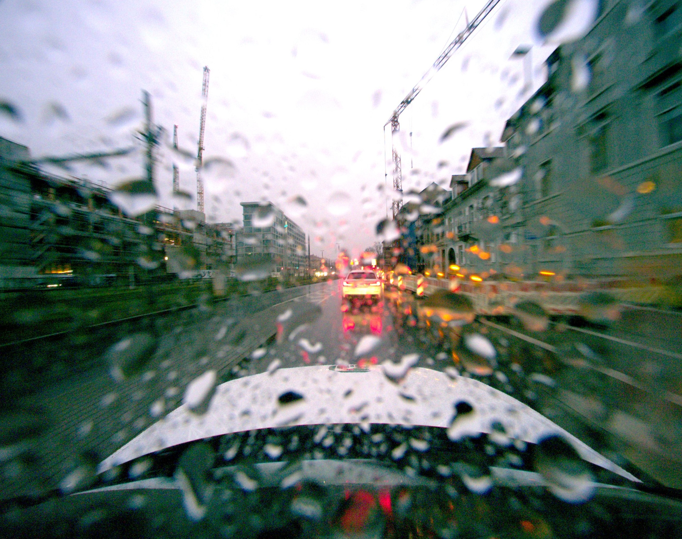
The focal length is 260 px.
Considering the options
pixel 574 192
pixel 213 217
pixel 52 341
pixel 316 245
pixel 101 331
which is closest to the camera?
pixel 52 341

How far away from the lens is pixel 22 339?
17.9 ft

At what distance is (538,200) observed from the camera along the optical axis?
605 inches

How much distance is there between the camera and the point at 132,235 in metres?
53.9

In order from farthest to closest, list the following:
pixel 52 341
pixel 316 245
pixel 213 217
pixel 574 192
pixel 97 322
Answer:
pixel 316 245
pixel 213 217
pixel 574 192
pixel 97 322
pixel 52 341

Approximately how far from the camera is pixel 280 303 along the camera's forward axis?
35.2 ft

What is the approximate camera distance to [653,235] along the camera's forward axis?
372 inches

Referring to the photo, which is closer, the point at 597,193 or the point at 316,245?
the point at 597,193

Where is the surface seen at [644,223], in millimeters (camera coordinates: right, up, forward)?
(11403, 1683, 9738)

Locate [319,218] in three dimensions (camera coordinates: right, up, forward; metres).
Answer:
(-3.48, 6.39, 33.43)

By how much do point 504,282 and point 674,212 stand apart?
7.33 meters

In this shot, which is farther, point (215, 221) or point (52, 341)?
point (215, 221)

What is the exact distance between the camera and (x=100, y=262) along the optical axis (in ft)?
143

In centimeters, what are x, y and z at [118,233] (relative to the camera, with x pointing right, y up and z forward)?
(-4306, 637, 4826)

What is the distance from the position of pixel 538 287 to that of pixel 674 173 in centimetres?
698

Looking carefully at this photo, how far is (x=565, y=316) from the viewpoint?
1.85 meters

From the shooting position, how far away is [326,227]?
3372cm

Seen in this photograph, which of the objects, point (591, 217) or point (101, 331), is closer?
point (101, 331)

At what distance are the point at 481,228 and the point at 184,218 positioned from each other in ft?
231

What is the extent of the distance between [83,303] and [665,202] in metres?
27.2

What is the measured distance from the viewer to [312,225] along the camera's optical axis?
3342cm

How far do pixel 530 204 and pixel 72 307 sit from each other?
2582 centimetres

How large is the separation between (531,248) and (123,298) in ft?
86.3
